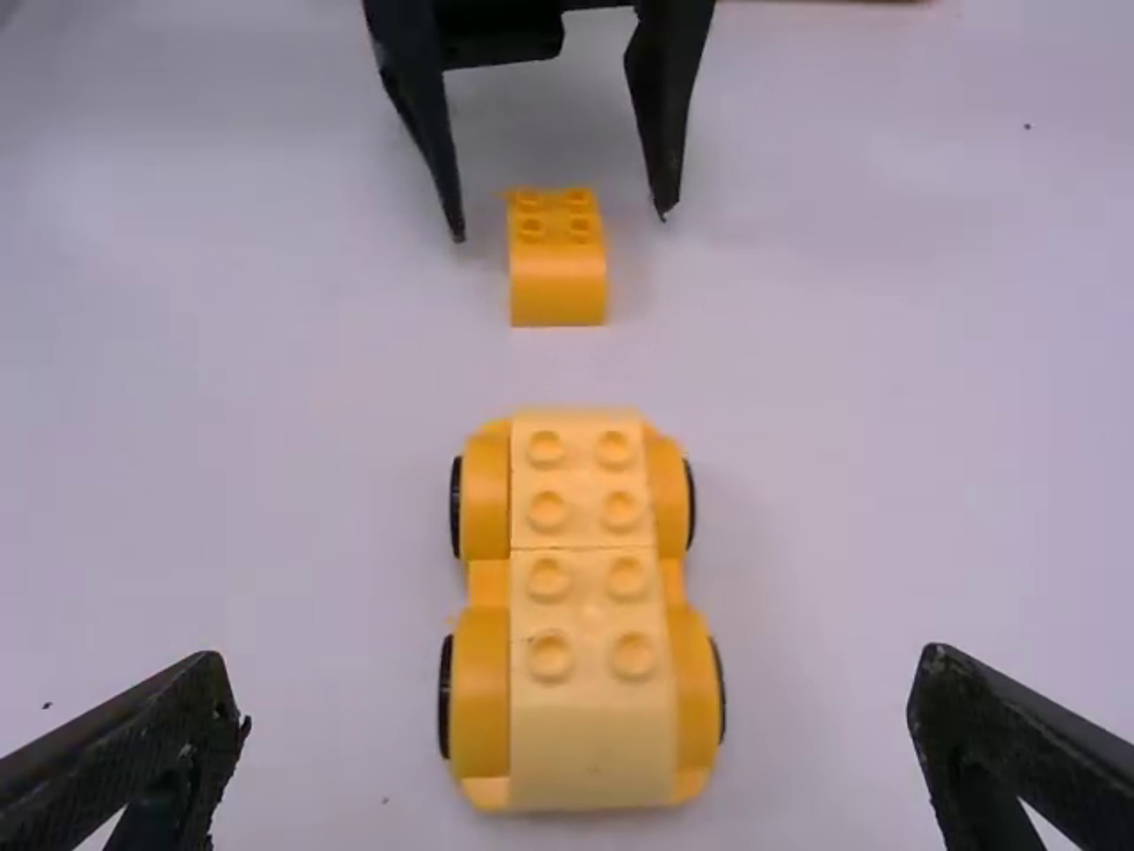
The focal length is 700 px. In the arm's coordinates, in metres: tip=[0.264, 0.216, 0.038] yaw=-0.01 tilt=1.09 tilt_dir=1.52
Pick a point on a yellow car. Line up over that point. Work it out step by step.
Yellow car: pixel (580, 690)
Where the gripper would land: (556, 757)
Gap right in the image ≈ 0.004 m
Gap up in the image ≈ 0.011 m
Image right, in the arm's axes = (cos(yaw), sin(yaw)) = (cos(-0.01), sin(-0.01)) = (1.000, -0.010)
Image up, in the arm's axes = (-sin(yaw), cos(yaw)) = (0.010, 1.000)
Move = gap right × image right + gap up × image up = 0.004 × (1.000, -0.010) + 0.011 × (0.010, 1.000) = (0.004, 0.011) m
Goal = tip + move = (0.264, 0.216) + (0.004, 0.011) = (0.268, 0.227) m
Distance to move = √(0.004² + 0.011²) = 0.012 m
Lined up already (within 0.02 m)? 0.012 < 0.02, so yes
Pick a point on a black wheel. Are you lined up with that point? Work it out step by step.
Black wheel: pixel (447, 648)
Where the gripper would land: (556, 757)
Gap right in the image ≈ -0.023 m
Gap up in the image ≈ 0.024 m
Image right, in the arm's axes = (cos(yaw), sin(yaw)) = (cos(-0.01), sin(-0.01)) = (1.000, -0.010)
Image up, in the arm's axes = (-sin(yaw), cos(yaw)) = (0.010, 1.000)
Move = gap right × image right + gap up × image up = -0.023 × (1.000, -0.010) + 0.024 × (0.010, 1.000) = (-0.023, 0.024) m
Goal = tip + move = (0.264, 0.216) + (-0.023, 0.024) = (0.241, 0.240) m
Distance to move = √((-0.023)² + 0.024²) = 0.033 m
Lined up (within 0.02 m)? 0.033 ≥ 0.02, so no
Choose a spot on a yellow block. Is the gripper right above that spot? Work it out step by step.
Yellow block: pixel (557, 252)
Where the gripper would land: (556, 757)
Gap right in the image ≈ -0.002 m
Gap up in the image ≈ 0.153 m
Image right, in the arm's axes = (cos(yaw), sin(yaw)) = (cos(-0.01), sin(-0.01)) = (1.000, -0.010)
Image up, in the arm's axes = (-sin(yaw), cos(yaw)) = (0.010, 1.000)
Move = gap right × image right + gap up × image up = -0.002 × (1.000, -0.010) + 0.153 × (0.010, 1.000) = (0.000, 0.153) m
Goal = tip + move = (0.264, 0.216) + (0.000, 0.153) = (0.264, 0.369) m
Distance to move = √(0.000² + 0.153²) = 0.153 m
Lined up (within 0.02 m)? 0.153 ≥ 0.02, so no
